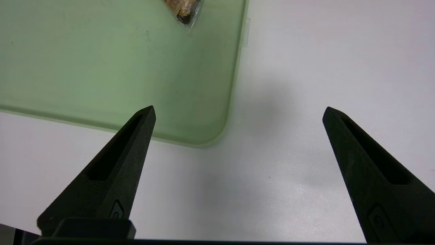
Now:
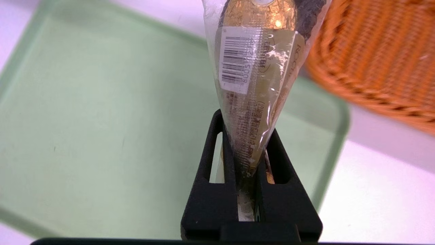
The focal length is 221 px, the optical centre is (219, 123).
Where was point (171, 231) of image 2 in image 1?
[124, 78]
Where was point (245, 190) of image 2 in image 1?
moved
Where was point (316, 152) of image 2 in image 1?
out of view
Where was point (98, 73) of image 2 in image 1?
out of view
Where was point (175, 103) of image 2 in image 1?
out of view
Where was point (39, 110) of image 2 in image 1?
out of view
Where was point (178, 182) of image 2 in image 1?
[120, 33]
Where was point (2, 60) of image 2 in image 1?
out of view
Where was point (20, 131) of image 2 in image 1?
out of view
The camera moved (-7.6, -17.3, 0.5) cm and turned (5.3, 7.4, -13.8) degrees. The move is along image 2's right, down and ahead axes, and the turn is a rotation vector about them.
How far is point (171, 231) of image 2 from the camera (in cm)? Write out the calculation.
In image 1: (124, 78)
Lens distortion: small
Corrected for the turn = (124, 78) rotated by (-5.3, -7.4, 13.8) degrees = (103, 71)
Parallax in y = 71 - 231 = -160 px
Pixels from centre = 71 - 123 = -52 px
Depth = (focal length * move down - pixels from centre * move ahead) / parallax = (221 * (-17.3) - (-52) * 0.5) / (-160) = (-3823.3 - (-26)) / (-160) = -3797.3 / (-160) = 23.7 cm
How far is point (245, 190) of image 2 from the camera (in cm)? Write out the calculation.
In image 1: it moved, so can't triangulate
Depth by eye ≈ 8.9 cm
